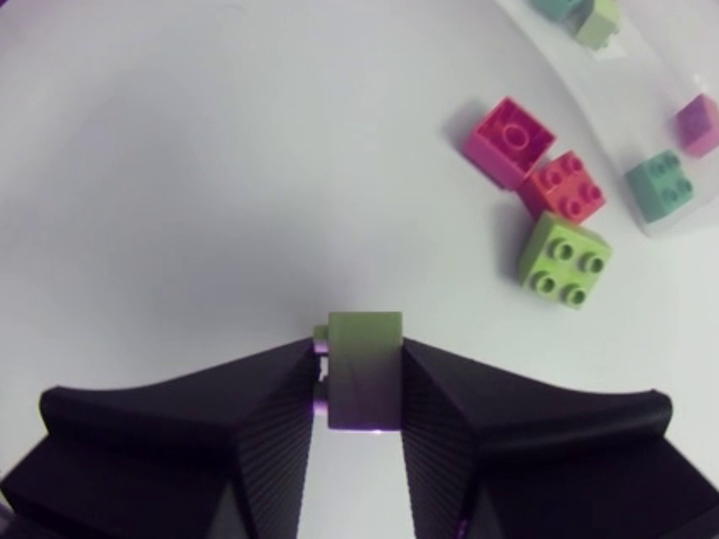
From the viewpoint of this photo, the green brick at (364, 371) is 0.09 m away.
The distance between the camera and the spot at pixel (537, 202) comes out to 0.16 m.
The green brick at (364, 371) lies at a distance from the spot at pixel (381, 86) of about 0.15 m.
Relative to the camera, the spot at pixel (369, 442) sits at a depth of 0.15 m.
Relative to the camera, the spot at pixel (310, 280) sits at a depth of 0.16 m.
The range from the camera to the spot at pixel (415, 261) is 0.17 m.
